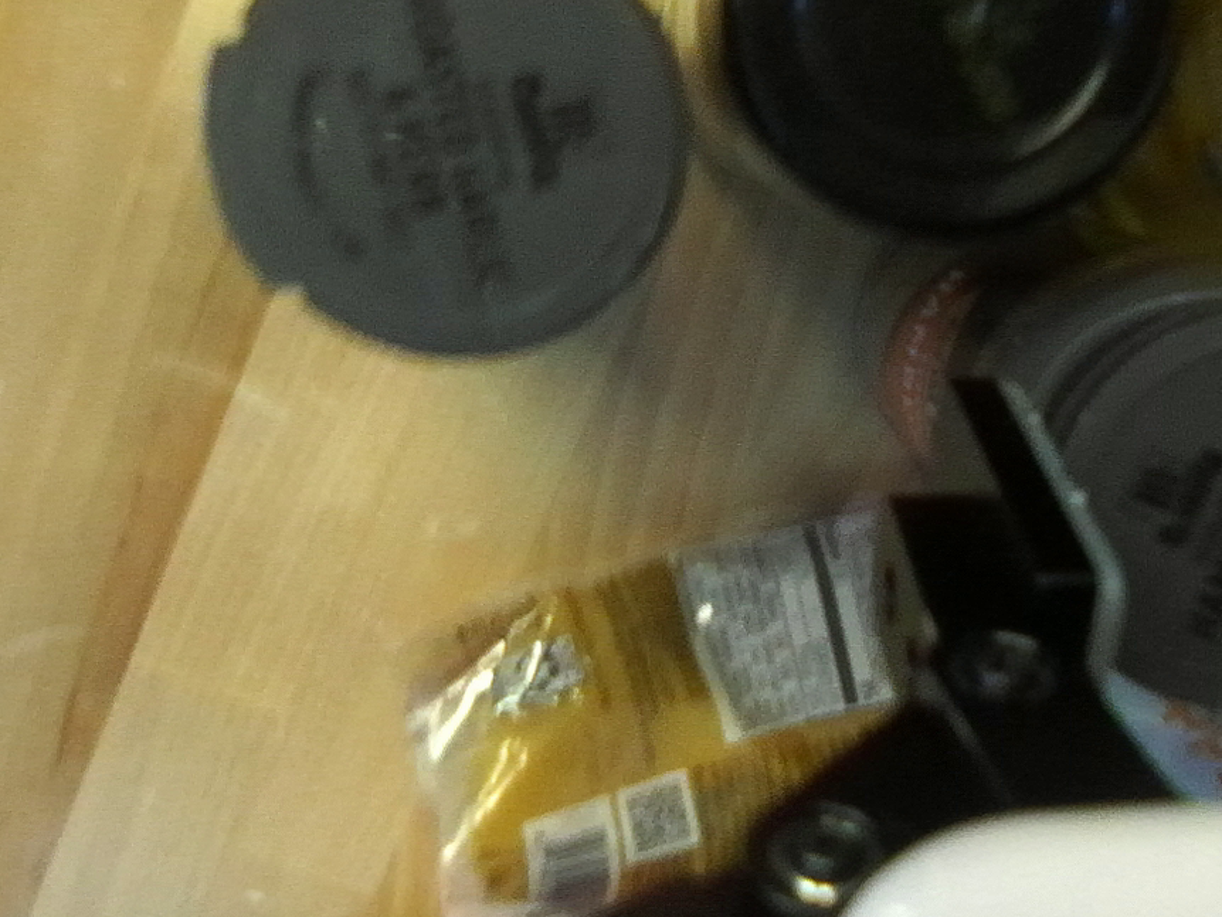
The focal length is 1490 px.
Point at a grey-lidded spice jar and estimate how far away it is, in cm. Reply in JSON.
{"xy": [451, 155], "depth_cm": 13.3}
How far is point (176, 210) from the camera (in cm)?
24.1
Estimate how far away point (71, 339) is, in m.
0.245
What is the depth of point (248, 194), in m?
0.133
